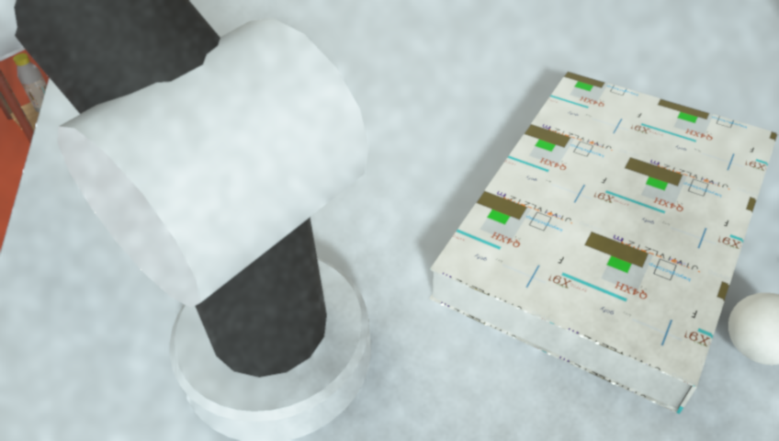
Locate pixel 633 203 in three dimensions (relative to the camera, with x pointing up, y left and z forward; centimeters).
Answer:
(1.2, -16.7, 45.8)

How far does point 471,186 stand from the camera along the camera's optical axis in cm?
52.0

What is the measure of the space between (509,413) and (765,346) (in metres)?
0.152

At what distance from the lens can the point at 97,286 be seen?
1.525ft

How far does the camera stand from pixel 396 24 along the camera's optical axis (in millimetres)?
679

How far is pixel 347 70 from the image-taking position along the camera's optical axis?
628mm

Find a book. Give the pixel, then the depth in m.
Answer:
(611, 235), 0.439 m

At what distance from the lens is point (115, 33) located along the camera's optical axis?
0.868 ft

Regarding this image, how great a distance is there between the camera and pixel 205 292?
0.883 feet

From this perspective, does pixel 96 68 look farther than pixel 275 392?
No

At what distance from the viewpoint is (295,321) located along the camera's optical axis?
1.149 feet

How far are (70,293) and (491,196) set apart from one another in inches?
11.75

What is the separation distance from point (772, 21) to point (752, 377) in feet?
1.379

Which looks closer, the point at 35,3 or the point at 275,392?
the point at 35,3

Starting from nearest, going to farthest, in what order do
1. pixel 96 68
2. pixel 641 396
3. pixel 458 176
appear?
pixel 96 68 → pixel 641 396 → pixel 458 176

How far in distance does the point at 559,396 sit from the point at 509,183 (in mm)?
152

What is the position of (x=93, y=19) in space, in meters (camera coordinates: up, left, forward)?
(0.079, 0.117, 0.264)

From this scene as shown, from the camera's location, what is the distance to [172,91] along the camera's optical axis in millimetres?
261
